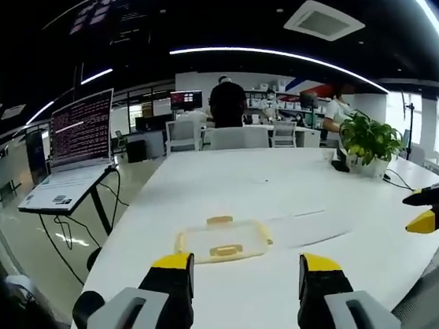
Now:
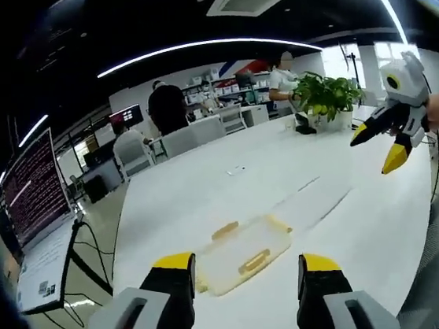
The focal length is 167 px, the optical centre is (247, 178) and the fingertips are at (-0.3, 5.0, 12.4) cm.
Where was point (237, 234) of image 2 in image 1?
[225, 228]
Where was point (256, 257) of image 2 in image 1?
[227, 247]
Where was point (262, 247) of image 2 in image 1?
[237, 242]
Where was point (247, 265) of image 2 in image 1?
[218, 250]
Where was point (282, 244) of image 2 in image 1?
[257, 250]
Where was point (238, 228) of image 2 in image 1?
[230, 223]
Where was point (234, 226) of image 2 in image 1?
[228, 219]
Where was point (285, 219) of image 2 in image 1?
[273, 233]
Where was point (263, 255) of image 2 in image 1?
[234, 248]
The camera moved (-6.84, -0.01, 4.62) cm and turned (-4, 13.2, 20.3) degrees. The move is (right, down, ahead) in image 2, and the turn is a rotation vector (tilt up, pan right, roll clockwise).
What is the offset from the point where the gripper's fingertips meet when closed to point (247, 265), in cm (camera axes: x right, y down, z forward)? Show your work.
Match in image 1: (218, 250)
Lens distortion: significant, but it mostly cancels in the depth
With the camera's turn undone = (218, 250) rotated by (4, -13.2, -20.3) degrees = (205, 252)
Parallax in x = 205 - 247 = -42 px
Pixels from centre = 205 - 247 = -42 px
Depth = (focal length · move right - pixels from centre · move ahead) / parallax = (167 · (-6.84) - (-42) · 4.62) / (-42) = (-1142.28 - (-194.04)) / (-42) = -948.24 / (-42) = 22.6 cm
Right of the camera ≈ 0.0 cm
Down from the camera ≈ 13.1 cm
Offset = (right, down, depth) - fingertips = (0.0, 13.1, 22.6) - (-0.3, 5.0, 12.4) = (0.3, 8.1, 10.2) cm
If I closed now, would that point be between the fingertips? no
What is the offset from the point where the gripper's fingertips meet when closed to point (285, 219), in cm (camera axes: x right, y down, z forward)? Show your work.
Match in image 1: (273, 233)
Lens distortion: small
With the camera's turn undone = (273, 233) rotated by (4, -13.2, -20.3) degrees = (250, 214)
Parallax in x = 250 - 285 = -35 px
Pixels from centre = 250 - 247 = 3 px
Depth = (focal length · move right - pixels from centre · move ahead) / parallax = (167 · (-6.84) - 3 · 4.62) / (-35) = (-1142.28 - 13.86) / (-35) = -1156.14 / (-35) = 33.0 cm
Right of the camera ≈ 7.9 cm
Down from the camera ≈ 8.5 cm
Offset = (right, down, depth) - fingertips = (7.9, 8.5, 33.0) - (-0.3, 5.0, 12.4) = (8.2, 3.5, 20.6) cm
If I closed now, would that point be between the fingertips? no
